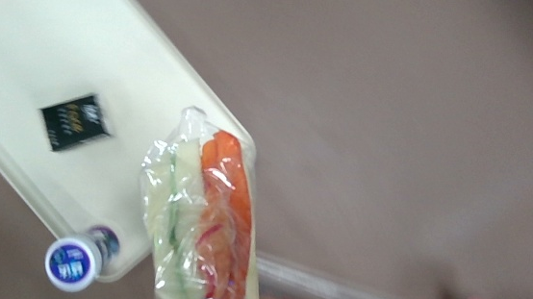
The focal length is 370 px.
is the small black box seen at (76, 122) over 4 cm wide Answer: yes
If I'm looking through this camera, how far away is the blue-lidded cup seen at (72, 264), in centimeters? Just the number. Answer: 39
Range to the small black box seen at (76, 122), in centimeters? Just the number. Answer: 44
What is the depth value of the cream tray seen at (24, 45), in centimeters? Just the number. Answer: 47
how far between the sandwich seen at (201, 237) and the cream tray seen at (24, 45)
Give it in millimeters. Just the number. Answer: 450
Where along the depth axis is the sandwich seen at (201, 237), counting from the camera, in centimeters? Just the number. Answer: 14
